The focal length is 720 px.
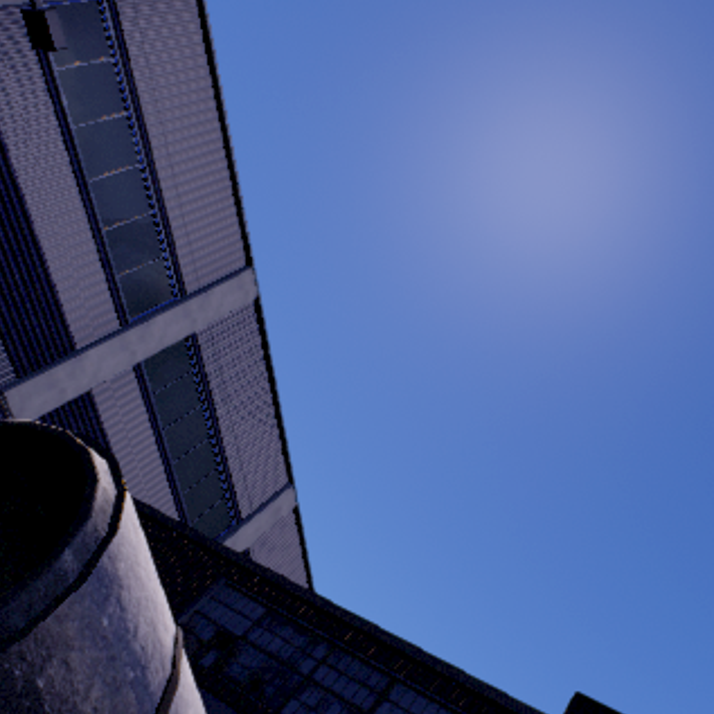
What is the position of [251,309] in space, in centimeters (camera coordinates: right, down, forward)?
(-300, -133, 2163)

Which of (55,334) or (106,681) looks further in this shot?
(55,334)

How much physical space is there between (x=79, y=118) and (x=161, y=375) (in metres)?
6.61

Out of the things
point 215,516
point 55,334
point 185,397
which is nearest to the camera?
point 55,334

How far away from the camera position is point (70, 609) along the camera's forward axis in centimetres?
337

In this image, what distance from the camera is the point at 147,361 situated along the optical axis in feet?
63.3

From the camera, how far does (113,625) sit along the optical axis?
3.65 m

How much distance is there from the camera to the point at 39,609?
3298 millimetres

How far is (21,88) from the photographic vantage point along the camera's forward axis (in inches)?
597

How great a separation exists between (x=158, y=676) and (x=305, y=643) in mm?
8097

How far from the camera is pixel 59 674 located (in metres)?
3.38

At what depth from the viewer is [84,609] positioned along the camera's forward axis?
3.44 meters

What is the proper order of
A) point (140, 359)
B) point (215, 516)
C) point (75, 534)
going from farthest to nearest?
point (215, 516)
point (140, 359)
point (75, 534)

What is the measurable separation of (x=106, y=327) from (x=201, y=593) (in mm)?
7844

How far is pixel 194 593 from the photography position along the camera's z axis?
12690mm

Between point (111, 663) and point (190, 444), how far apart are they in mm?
17898

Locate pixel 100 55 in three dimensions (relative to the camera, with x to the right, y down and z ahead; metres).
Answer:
(-5.42, -6.45, 16.39)

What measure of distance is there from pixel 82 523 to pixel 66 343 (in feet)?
48.0

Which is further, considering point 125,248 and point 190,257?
point 190,257

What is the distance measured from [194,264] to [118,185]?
2919 millimetres

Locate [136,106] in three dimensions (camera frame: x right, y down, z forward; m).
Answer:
(-4.92, -5.64, 17.19)

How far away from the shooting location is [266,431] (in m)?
23.5

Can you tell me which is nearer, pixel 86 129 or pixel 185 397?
pixel 86 129
